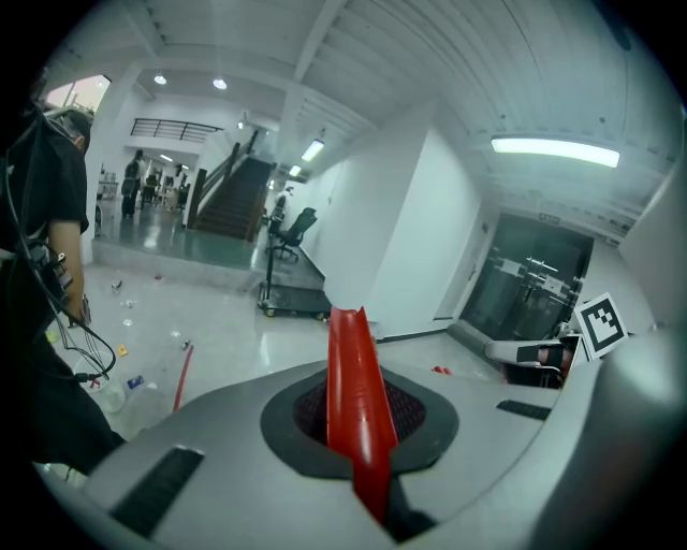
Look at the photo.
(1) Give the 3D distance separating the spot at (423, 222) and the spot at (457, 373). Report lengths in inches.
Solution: About 85.2 inches apart.
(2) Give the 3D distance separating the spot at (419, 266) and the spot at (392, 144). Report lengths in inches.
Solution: About 64.1 inches apart.
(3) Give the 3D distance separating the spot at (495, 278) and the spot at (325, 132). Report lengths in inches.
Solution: About 189.8 inches apart.
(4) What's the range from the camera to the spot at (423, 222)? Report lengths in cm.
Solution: I'd estimate 166.6 centimeters.
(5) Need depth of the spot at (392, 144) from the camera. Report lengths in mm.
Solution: The depth is 1734 millimeters.
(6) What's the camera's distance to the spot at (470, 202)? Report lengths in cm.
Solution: Roughly 197.6 centimeters from the viewpoint.
